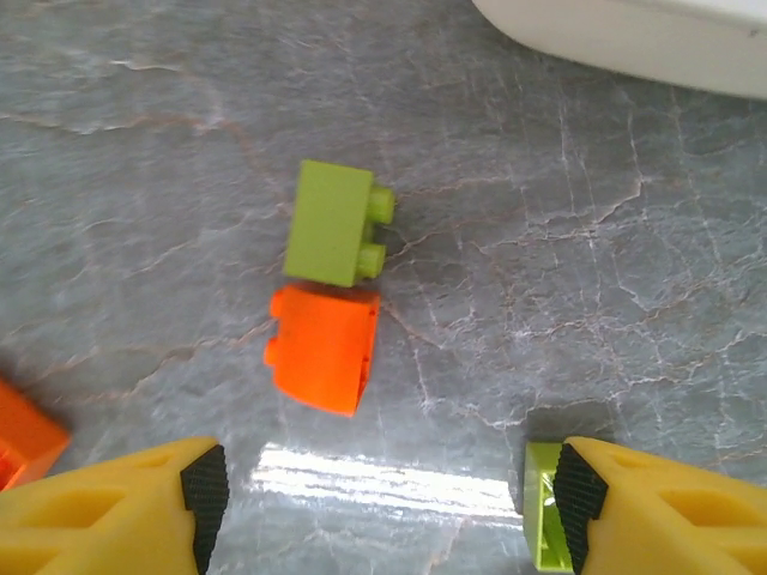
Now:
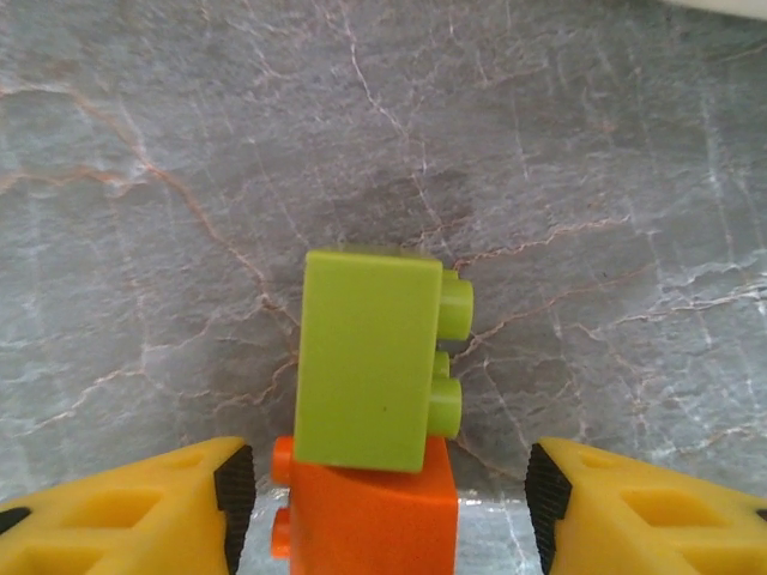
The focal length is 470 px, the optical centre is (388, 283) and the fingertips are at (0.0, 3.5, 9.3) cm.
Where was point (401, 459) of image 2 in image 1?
[340, 277]
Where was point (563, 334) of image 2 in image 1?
[463, 248]
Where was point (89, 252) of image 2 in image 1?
[178, 167]
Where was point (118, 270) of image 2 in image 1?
[193, 180]
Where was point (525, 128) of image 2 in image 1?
[448, 116]
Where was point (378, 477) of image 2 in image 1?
[329, 294]
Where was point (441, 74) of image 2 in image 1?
[400, 79]
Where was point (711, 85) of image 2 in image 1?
[565, 100]
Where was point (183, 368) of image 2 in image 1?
[225, 246]
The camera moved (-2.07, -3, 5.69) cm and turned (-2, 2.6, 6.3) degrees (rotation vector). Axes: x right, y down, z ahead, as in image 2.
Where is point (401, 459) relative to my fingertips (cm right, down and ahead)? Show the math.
In image 1: (340, 277)
Lens distortion: small
With the camera's turn undone = (340, 277) rotated by (2, -2.6, -6.3) degrees = (317, 267)
Shift in y = 267 - 459 = -192 px
Pixels from centre = 267 - 283 = -16 px
Depth = (focal length × move down - pixels from centre × move ahead) / shift = (470 × (-3) - (-16) × 5.69) / (-192) = (-1410 - (-91.04)) / (-192) = -1318.96 / (-192) = 6.9 cm
Right of the camera = (x - centre x) × depth / focal length = (401 - 388) × 6.9 / 470 = 0.2 cm
Down from the camera = (y - centre y) × depth / focal length = (459 - 283) × 6.9 / 470 = 2.6 cm
From the fingertips = (right, down, depth) - fingertips = (0.2, 2.6, 6.9) - (0.0, 3.5, 9.3) = (0.2, -0.9, -2.4) cm
Between the fingers? no
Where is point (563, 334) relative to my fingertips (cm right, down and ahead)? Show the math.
In image 1: (463, 248)
Lens distortion: small
With the camera's turn undone = (463, 248) rotated by (2, -2.6, -6.3) degrees = (436, 225)
Shift in x = 436 - 563 = -127 px
Pixels from centre = 436 - 388 = 48 px
Depth = (focal length × move right - pixels from centre × move ahead) / shift = (470 × (-2.07) - 48 × 5.69) / (-127) = (-972.9 - 273.12) / (-127) = -1246.02 / (-127) = 9.8 cm
Right of the camera = (x - centre x) × depth / focal length = (563 - 388) × 9.8 / 470 = 3.6 cm
Down from the camera = (y - centre y) × depth / focal length = (334 - 283) × 9.8 / 470 = 1.1 cm
From the fingertips = (right, down, depth) - fingertips = (3.6, 1.1, 9.8) - (0.0, 3.5, 9.3) = (3.6, -2.4, 0.5) cm
Between the fingers? no
